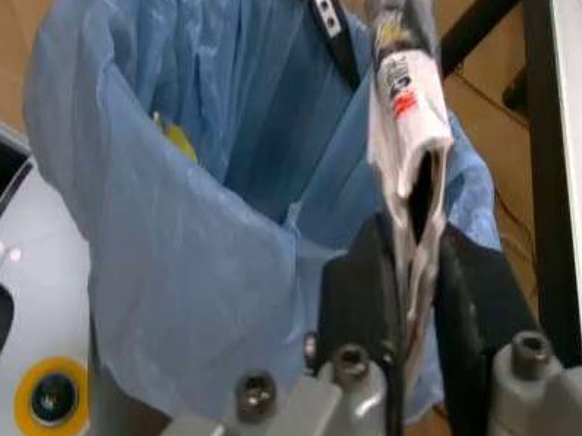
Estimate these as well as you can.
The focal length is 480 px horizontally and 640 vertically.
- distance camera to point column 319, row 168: 15.8 in.
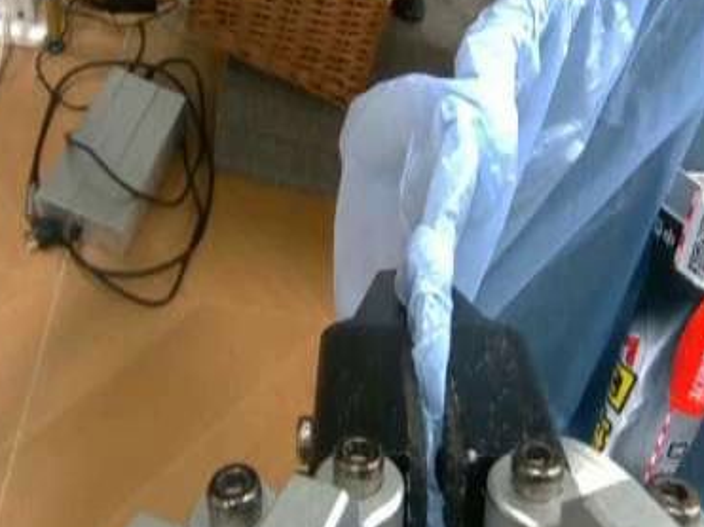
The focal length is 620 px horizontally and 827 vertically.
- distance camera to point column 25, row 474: 28.8 in.
